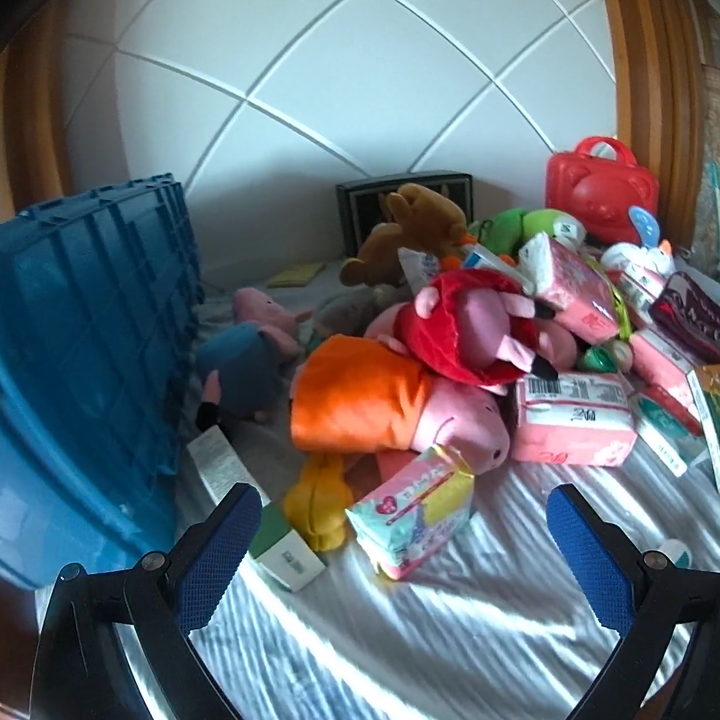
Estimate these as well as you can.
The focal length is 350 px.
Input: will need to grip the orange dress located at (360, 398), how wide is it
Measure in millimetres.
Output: around 103 millimetres
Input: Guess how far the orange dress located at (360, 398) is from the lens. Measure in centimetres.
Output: around 27.1 centimetres
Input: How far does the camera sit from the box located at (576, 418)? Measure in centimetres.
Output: around 27.1 centimetres
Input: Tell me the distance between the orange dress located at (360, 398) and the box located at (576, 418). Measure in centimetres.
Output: around 18.2 centimetres
